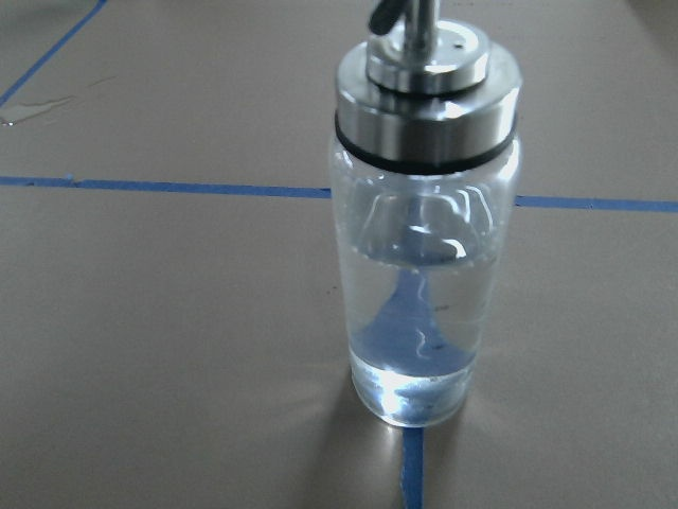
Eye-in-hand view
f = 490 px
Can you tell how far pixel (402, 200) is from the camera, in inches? It's about 6 in away.
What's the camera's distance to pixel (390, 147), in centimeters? Looks like 14 cm.
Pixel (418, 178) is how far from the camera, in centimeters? The camera is 15 cm from pixel (418, 178).
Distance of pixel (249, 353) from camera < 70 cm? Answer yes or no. yes
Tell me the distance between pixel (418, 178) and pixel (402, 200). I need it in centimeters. They're about 1 cm apart.
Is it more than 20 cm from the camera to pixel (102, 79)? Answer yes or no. yes
